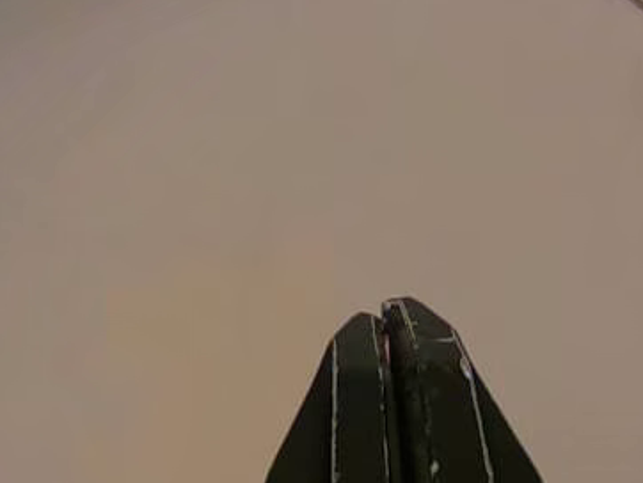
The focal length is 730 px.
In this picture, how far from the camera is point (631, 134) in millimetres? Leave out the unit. 436
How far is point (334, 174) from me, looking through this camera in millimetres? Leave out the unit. 455
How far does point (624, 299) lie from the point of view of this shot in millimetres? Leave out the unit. 339
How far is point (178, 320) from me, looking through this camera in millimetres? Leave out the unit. 378
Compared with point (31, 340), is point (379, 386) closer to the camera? Yes
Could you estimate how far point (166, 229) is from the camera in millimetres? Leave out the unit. 441
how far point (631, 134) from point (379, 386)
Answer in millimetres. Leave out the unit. 406
